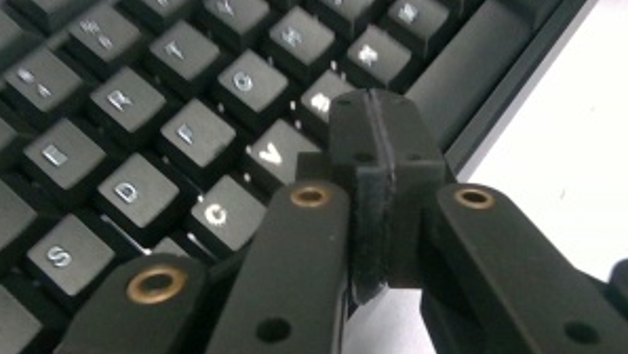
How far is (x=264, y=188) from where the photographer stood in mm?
109

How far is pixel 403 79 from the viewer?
0.121 m

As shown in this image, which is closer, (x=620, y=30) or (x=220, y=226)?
(x=220, y=226)

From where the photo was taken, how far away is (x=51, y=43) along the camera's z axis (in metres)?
0.120

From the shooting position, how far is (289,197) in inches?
3.02

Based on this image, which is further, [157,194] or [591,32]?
[591,32]

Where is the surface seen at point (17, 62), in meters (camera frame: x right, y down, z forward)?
(-0.075, -0.029, 0.119)

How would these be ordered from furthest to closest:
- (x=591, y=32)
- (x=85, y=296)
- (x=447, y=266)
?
(x=591, y=32)
(x=85, y=296)
(x=447, y=266)

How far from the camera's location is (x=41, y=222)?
0.102 m

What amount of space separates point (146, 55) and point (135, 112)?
17 millimetres

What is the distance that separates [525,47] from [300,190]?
0.092m

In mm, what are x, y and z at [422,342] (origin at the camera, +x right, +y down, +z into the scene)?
(27, 41, 114)

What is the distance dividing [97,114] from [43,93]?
0.53 inches

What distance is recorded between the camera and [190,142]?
0.109 m

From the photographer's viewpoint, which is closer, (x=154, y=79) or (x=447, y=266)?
(x=447, y=266)

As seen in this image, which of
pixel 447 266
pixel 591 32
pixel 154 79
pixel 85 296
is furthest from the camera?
pixel 591 32

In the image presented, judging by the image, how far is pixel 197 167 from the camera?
107 mm

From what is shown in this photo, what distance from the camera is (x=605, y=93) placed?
142 millimetres

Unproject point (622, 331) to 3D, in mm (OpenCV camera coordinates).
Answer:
(34, 17, 49)

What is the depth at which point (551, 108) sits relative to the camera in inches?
5.50

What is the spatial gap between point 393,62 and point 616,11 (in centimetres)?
9.7

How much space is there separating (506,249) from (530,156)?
82 millimetres
